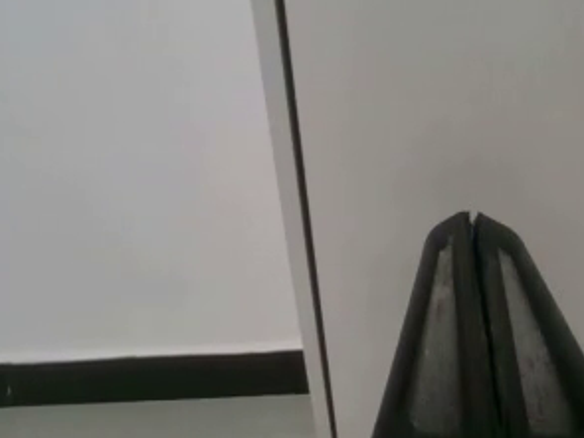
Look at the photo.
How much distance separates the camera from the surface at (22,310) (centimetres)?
~69.4 cm
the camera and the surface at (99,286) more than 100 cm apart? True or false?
False
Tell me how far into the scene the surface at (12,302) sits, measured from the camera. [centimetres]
~68.8 cm
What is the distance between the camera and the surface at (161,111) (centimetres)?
~55.4 cm
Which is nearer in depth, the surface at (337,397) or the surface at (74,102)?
The surface at (337,397)
